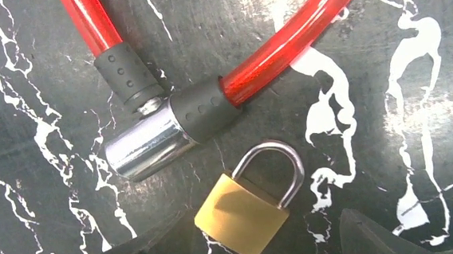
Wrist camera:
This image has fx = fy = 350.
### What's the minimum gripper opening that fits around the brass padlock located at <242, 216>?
0.035 meters.

